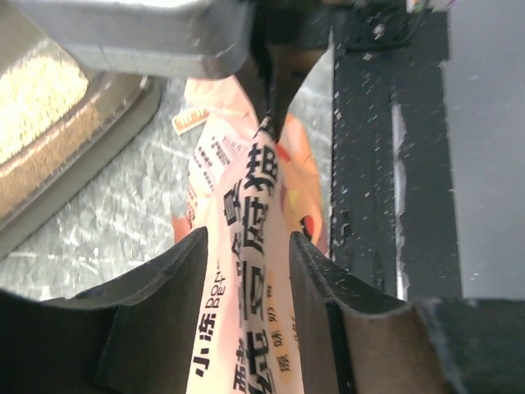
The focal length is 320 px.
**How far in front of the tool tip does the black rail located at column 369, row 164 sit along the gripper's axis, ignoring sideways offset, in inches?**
About 6.3 inches.

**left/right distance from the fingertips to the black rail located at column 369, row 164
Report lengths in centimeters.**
Just about 11.6 centimeters right.

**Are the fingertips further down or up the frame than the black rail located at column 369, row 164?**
The fingertips are further down in the frame.

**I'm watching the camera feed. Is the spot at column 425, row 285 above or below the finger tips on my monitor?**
The spot at column 425, row 285 appears below the finger tips in the frame.

